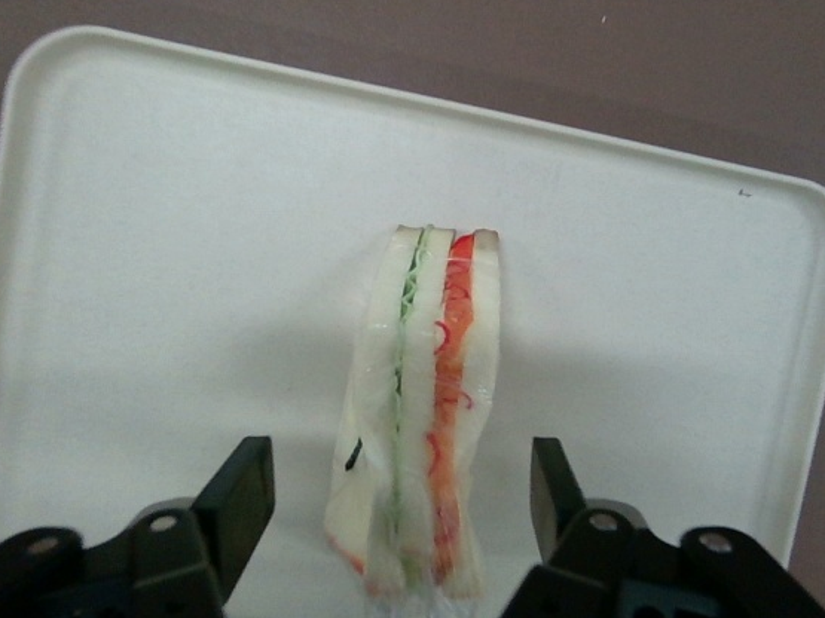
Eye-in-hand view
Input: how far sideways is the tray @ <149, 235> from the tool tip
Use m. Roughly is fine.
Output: left: 0.12 metres
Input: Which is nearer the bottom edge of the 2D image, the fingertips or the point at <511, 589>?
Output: the point at <511, 589>
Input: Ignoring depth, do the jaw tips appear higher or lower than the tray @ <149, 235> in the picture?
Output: lower
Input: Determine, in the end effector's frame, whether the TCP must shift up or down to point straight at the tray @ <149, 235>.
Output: up
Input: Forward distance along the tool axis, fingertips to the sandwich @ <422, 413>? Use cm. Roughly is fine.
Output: 3 centimetres
